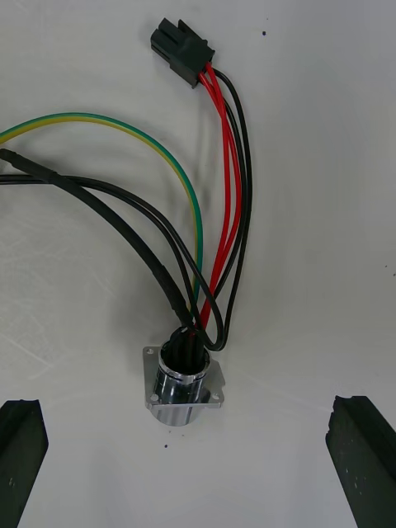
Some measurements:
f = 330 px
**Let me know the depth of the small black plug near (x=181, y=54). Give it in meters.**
0.129 m

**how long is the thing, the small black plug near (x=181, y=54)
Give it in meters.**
0.024 m

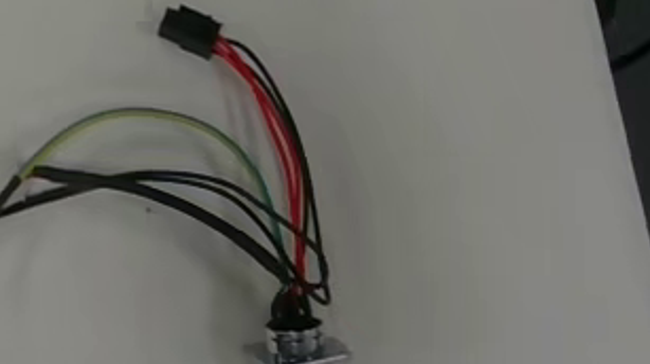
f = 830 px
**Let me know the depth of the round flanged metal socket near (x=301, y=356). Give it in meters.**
0.300 m

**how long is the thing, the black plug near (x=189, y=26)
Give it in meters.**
0.025 m

